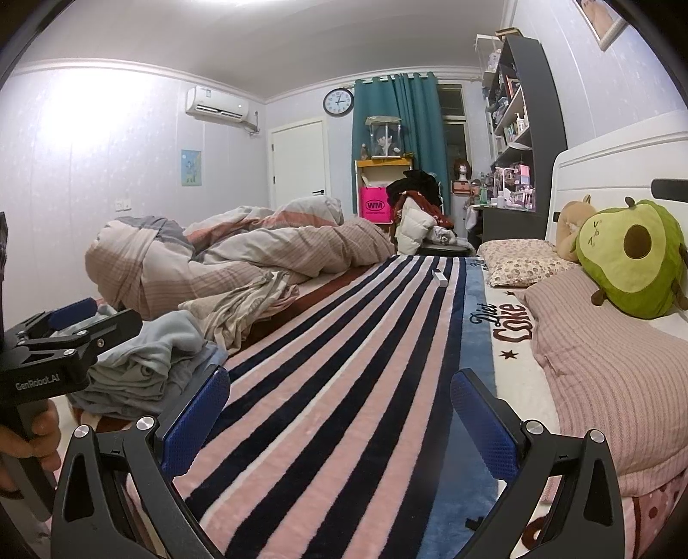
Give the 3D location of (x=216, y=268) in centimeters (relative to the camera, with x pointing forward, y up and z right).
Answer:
(71.9, 6.7, -35.7)

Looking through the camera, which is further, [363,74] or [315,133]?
[315,133]

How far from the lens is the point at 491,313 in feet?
1.975

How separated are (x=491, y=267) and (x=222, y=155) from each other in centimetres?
315.0

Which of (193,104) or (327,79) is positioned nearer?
(193,104)

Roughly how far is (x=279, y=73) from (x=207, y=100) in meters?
0.984

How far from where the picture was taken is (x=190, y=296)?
0.634 metres

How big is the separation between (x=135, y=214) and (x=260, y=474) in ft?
8.463

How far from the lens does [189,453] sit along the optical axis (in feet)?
0.221

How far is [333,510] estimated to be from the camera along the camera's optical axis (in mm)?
189

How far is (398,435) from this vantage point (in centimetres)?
28.7

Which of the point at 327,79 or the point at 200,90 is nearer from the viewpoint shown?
the point at 200,90

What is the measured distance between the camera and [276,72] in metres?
2.403

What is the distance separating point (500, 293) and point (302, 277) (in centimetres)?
68.7

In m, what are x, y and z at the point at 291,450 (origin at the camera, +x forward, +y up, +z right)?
(0.270, -0.188, -0.055)

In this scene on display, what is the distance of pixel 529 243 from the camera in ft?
3.529

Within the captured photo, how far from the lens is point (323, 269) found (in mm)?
1010

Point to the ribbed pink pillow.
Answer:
(602, 374)
